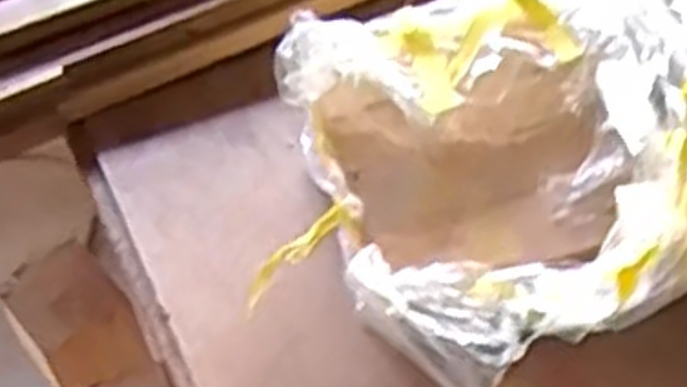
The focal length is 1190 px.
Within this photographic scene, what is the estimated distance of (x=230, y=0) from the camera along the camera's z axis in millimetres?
1009

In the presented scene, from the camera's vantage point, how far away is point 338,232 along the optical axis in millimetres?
810

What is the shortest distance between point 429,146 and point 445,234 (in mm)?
81

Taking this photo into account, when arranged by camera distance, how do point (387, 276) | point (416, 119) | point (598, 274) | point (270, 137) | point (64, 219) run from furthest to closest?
point (64, 219) > point (270, 137) > point (416, 119) > point (387, 276) > point (598, 274)

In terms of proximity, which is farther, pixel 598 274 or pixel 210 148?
pixel 210 148

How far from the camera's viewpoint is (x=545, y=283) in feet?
2.291

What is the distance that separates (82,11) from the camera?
1005 mm

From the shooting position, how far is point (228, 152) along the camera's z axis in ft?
3.085

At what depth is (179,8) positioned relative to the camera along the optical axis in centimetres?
100.8

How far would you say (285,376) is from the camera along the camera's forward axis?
0.793 metres

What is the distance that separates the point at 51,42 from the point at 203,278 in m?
0.269

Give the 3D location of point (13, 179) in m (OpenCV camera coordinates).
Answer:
(-0.553, -0.023, 2.008)

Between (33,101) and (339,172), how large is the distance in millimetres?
300

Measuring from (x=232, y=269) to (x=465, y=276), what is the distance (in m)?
0.210

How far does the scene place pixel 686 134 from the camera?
2.347ft

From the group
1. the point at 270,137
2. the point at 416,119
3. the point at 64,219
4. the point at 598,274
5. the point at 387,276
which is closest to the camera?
the point at 598,274

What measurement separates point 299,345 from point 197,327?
7.5cm

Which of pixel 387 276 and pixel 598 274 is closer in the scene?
pixel 598 274

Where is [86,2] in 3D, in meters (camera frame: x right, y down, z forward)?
(-0.218, -0.162, 1.013)

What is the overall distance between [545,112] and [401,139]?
0.104m

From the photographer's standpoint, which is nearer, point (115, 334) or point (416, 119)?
point (416, 119)

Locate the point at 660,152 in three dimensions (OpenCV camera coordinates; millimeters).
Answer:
(191, -25, 713)

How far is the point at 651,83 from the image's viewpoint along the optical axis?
0.767 m
